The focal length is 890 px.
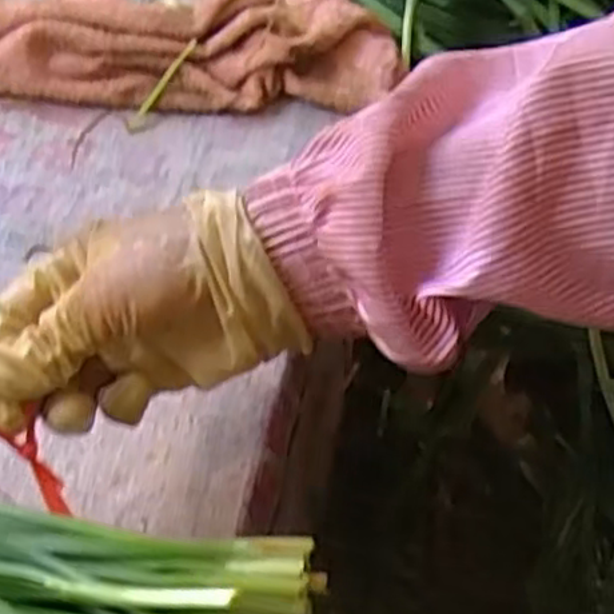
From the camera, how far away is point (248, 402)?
40.8cm

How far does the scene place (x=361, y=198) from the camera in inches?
11.23

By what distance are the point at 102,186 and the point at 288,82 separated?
11.8 centimetres

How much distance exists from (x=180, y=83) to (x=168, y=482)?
226mm

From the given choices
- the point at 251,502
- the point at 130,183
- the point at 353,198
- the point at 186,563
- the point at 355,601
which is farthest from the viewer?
the point at 355,601

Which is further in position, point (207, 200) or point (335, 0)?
point (335, 0)

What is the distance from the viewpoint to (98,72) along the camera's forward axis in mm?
494

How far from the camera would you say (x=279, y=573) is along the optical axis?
1.048 feet

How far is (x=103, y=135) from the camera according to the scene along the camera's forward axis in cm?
48.8

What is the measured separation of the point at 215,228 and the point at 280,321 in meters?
0.040

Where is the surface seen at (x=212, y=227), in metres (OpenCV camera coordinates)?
(-0.033, -0.028, 0.306)

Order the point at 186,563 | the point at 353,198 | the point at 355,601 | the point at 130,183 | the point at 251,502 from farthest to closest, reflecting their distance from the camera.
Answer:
the point at 355,601 > the point at 130,183 > the point at 251,502 > the point at 186,563 > the point at 353,198

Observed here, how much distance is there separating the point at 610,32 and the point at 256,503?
23.8 centimetres

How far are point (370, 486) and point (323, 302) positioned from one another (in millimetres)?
327

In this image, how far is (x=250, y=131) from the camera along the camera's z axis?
1.603ft

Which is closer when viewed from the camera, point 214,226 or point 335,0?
point 214,226

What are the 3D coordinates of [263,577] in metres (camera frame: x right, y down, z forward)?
(-0.016, 0.096, 0.318)

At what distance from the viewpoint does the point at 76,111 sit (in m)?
0.495

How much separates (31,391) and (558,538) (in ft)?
1.347

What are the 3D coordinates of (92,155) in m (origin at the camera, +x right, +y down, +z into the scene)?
(-0.118, -0.084, 0.484)

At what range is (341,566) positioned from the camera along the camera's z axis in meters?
0.604

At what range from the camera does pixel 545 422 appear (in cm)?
63.8

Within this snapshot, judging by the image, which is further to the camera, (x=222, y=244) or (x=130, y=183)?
(x=130, y=183)
